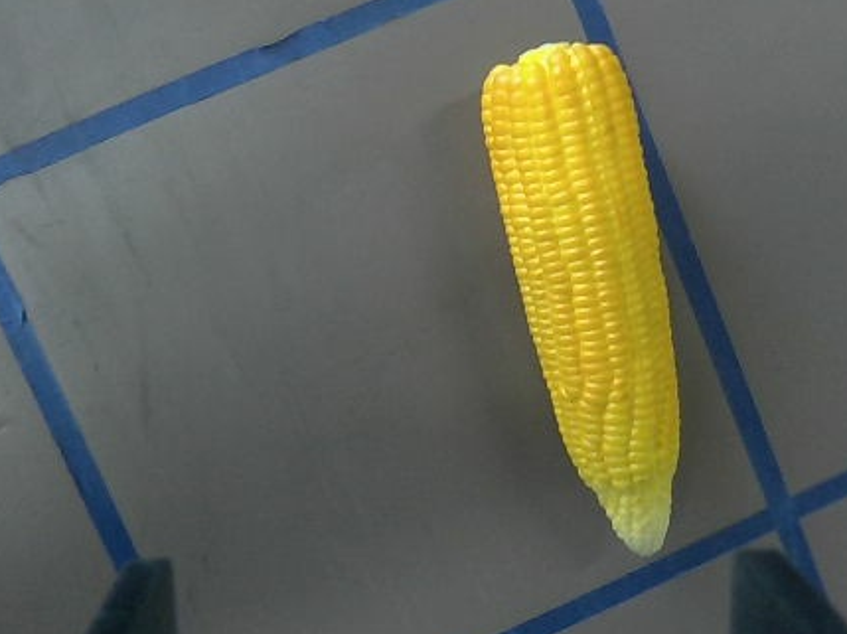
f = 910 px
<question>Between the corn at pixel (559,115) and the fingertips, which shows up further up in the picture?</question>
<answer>the corn at pixel (559,115)</answer>
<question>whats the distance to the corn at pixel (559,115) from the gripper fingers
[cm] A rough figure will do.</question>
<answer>18 cm</answer>
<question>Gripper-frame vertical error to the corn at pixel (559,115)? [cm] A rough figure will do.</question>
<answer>up 9 cm</answer>
